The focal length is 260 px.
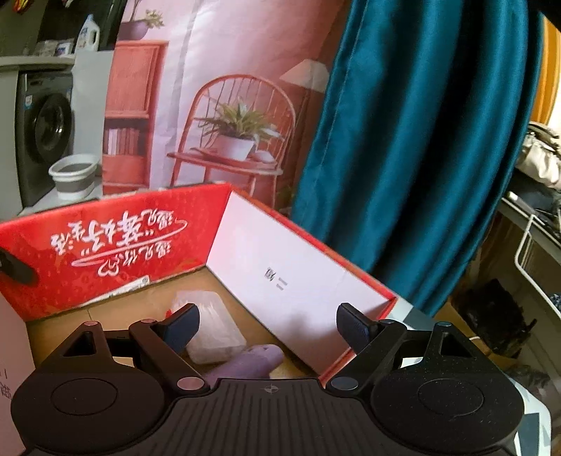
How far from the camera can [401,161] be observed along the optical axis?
1.251ft

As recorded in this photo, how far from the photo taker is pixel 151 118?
82.2 centimetres

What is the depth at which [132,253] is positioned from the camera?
25.3 cm

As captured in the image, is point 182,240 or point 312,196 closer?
point 182,240

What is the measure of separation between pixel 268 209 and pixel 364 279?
0.409 feet

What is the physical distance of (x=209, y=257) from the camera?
34.4 cm

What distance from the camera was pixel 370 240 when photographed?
1.544ft

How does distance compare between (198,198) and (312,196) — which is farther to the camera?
(312,196)

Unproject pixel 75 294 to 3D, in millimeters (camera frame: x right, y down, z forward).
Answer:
(-202, 51, 216)

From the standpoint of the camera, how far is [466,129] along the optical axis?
0.32m

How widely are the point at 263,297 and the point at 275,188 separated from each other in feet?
2.82

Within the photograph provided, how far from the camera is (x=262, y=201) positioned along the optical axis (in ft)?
3.65

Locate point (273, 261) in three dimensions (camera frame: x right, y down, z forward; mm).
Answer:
(5, 18, 275)

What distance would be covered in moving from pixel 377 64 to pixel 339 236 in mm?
345

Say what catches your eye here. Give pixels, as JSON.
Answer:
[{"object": "clear case", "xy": [210, 326]}, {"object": "washing machine", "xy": [42, 133]}, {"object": "purple case", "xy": [252, 361]}]

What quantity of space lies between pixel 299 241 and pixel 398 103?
0.30m

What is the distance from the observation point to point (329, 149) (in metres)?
0.46
